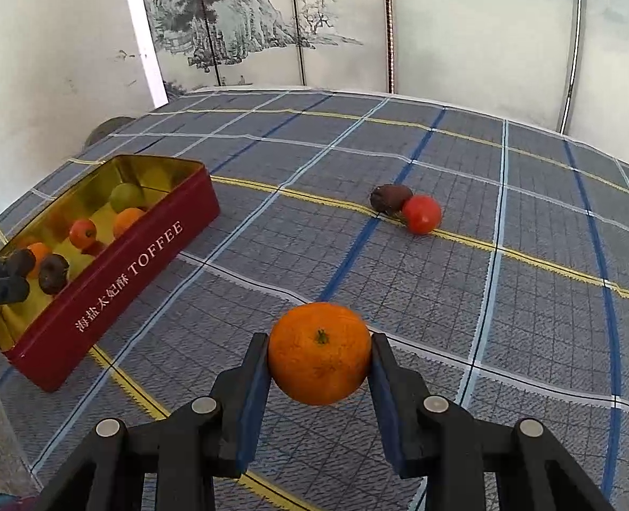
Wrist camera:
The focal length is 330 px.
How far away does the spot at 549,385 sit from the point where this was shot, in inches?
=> Maybe 5.7 in.
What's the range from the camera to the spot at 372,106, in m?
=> Approximately 0.490 m.
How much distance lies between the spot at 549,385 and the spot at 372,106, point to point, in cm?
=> My estimate is 47.2 cm.
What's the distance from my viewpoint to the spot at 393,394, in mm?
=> It's about 79 mm away.
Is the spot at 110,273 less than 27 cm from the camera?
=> Yes.
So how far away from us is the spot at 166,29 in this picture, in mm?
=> Somewhere near 1289 mm.
